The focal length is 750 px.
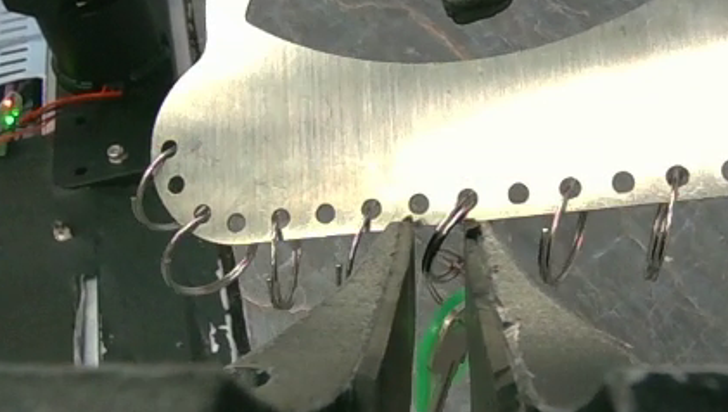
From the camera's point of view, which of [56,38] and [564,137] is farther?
[56,38]

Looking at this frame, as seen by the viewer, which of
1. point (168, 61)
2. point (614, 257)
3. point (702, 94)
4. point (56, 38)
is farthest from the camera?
point (168, 61)

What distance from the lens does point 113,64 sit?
45.1cm

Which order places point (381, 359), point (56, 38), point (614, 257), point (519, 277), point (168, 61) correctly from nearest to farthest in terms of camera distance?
point (381, 359) → point (519, 277) → point (614, 257) → point (56, 38) → point (168, 61)

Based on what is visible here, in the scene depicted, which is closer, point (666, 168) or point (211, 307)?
point (666, 168)

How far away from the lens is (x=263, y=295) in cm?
38.0

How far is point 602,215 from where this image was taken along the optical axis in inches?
15.44

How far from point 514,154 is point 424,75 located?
0.025 meters

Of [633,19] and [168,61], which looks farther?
[168,61]

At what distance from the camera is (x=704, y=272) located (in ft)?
1.200

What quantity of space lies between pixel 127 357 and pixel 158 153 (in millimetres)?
219

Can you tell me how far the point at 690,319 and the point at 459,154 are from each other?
257 mm

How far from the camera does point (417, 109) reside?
14.9 centimetres

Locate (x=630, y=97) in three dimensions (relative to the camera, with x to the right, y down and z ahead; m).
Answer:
(0.050, -0.020, 0.135)

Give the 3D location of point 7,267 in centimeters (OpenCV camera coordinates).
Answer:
(-17.6, 3.0, 39.7)

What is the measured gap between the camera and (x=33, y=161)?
442mm

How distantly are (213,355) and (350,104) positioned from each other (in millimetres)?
236

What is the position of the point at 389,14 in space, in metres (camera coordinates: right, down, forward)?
(0.019, -0.132, 0.510)

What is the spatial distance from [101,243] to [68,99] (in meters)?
0.103

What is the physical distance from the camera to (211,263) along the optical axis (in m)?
0.393

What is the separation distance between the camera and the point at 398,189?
0.485ft

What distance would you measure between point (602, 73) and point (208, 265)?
11.33 inches

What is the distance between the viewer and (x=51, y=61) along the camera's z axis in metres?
0.467
